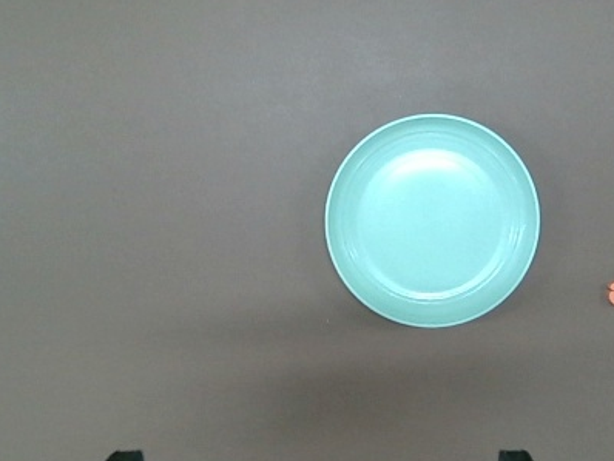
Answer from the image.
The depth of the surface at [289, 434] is 24 inches.
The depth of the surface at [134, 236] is 24 inches.
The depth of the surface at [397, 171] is 22 inches.
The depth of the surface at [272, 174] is 23 inches.
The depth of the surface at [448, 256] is 22 inches.
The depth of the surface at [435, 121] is 21 inches.
